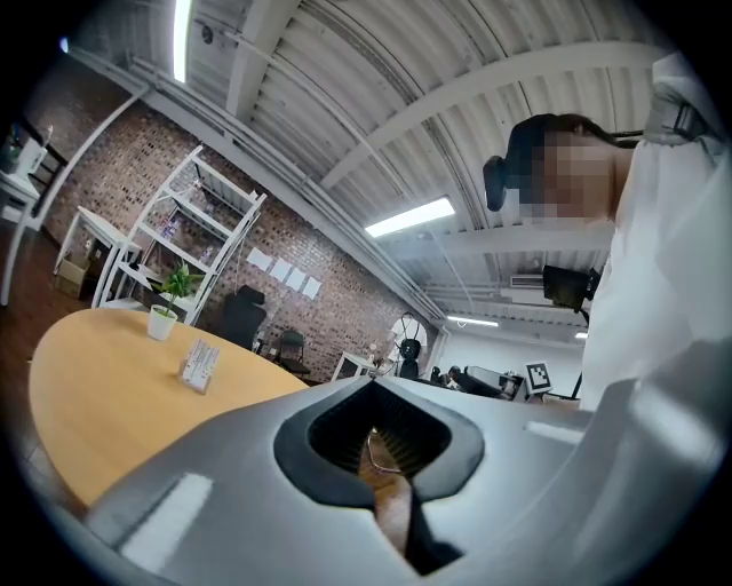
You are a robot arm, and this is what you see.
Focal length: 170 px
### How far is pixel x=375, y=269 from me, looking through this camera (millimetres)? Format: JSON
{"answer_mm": 3570}

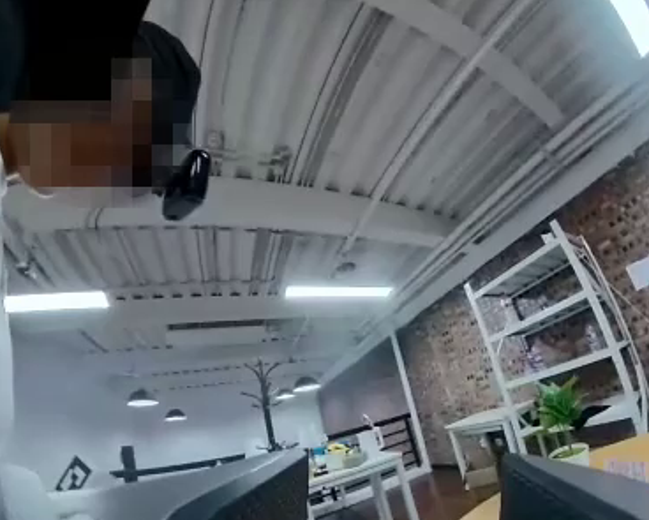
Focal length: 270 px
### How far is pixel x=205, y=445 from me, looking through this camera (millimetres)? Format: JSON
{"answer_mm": 4847}

